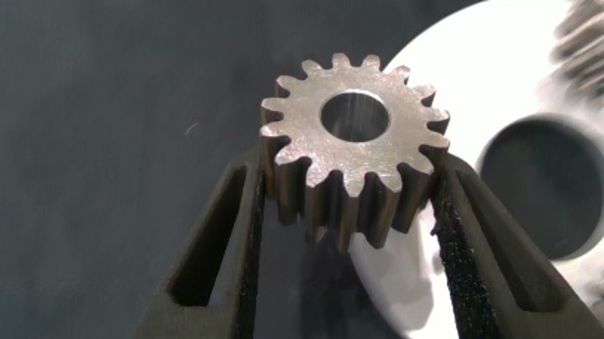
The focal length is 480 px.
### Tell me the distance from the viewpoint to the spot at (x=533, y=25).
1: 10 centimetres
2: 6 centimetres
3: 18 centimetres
3

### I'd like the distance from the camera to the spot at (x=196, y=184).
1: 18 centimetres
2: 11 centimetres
1

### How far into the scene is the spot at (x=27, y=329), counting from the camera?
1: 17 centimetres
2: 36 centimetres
1

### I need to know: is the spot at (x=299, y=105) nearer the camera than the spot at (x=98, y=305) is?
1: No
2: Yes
2

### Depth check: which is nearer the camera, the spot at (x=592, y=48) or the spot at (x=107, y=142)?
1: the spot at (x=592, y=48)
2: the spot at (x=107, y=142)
1

